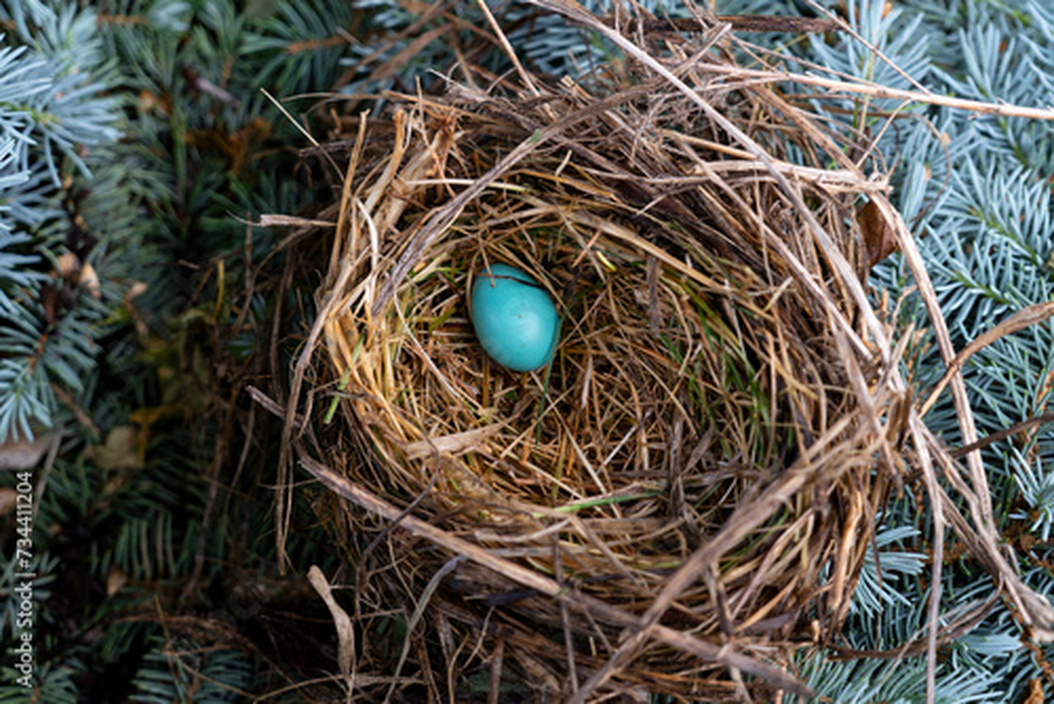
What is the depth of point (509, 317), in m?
0.427
